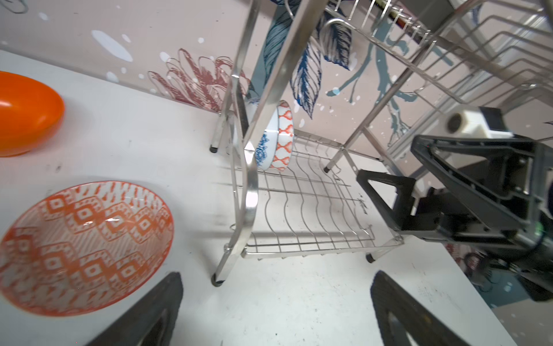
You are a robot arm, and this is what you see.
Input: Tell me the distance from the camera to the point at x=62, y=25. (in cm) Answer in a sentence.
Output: It's about 34.6 cm away.
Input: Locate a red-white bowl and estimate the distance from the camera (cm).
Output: x=83, y=239, 20.4 cm
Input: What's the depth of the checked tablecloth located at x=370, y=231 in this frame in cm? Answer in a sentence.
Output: No checked tablecloth in view, so I can't say.
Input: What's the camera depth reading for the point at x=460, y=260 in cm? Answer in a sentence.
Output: The camera is 60.1 cm from the point at x=460, y=260.
